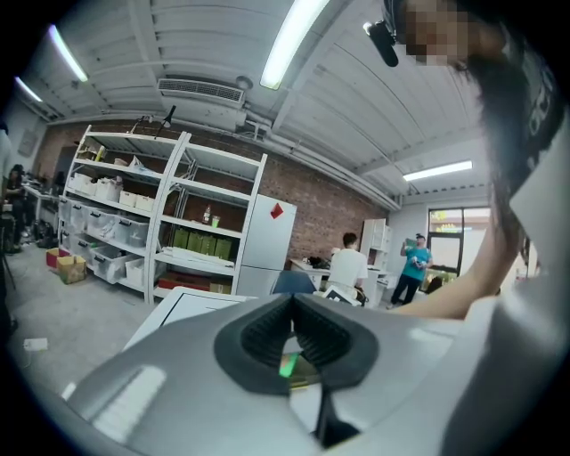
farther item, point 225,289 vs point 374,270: point 374,270
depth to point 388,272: 2.55 meters
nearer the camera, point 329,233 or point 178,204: point 178,204
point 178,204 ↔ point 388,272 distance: 4.21 meters
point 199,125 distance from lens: 1.59 meters
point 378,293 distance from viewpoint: 2.38 meters
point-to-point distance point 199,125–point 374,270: 4.54 meters
